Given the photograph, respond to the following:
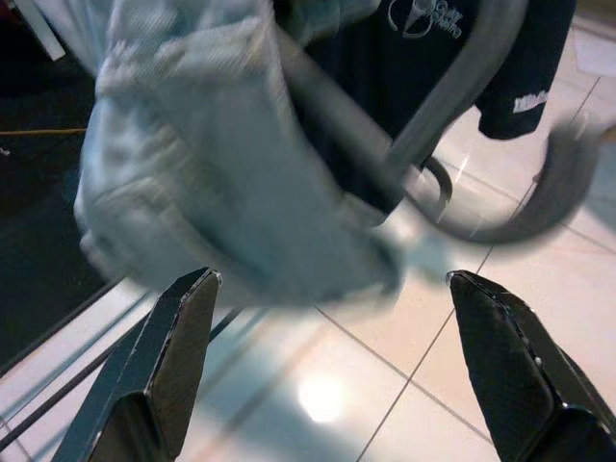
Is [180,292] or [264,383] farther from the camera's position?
[264,383]

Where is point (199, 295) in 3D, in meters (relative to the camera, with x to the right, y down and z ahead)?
(-0.027, 0.016, 0.094)

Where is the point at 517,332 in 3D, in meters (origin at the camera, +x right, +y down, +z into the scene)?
(0.042, 0.021, 0.079)

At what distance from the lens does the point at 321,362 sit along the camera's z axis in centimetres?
80.9

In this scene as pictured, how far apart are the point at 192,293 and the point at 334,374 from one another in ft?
2.506

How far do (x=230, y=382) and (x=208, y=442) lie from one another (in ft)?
0.364

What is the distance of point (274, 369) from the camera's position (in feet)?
2.619

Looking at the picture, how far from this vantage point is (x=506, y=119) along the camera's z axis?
44.7cm

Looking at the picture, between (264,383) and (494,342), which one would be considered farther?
(264,383)

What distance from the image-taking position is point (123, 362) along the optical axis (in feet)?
0.238

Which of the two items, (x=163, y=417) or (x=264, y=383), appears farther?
(x=264, y=383)

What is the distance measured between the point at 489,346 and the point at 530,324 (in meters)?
0.011

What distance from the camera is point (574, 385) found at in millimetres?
67

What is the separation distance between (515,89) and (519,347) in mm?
431

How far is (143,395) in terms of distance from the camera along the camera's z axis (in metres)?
0.065

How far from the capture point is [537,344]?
0.075 meters

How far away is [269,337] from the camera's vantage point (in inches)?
32.76

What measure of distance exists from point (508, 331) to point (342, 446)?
758mm

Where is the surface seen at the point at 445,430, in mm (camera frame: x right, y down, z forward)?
(258, 392, 750)

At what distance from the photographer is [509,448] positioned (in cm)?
7.5

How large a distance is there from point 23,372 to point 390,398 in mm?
735
